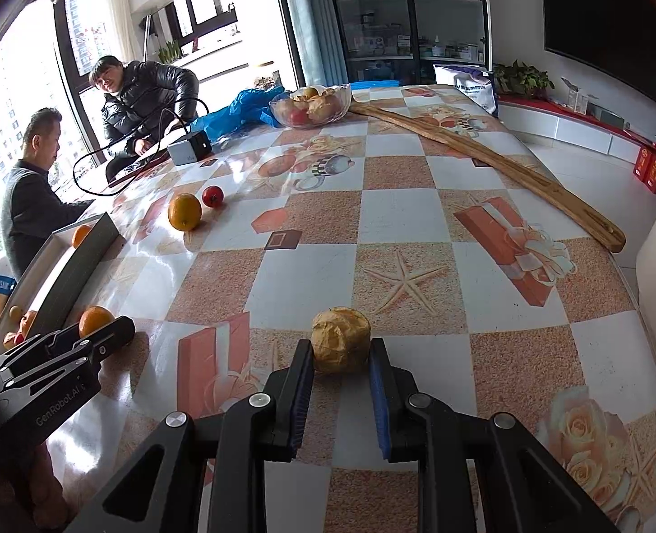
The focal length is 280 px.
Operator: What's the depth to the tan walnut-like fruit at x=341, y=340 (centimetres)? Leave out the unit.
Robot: 10.4
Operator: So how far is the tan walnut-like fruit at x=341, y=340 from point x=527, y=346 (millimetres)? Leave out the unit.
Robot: 96
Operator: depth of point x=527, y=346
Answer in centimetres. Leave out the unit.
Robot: 10.9
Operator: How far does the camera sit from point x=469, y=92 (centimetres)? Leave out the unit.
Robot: 118.2
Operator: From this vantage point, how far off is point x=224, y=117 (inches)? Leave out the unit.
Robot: 16.3
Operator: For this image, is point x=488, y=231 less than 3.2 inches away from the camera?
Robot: No.
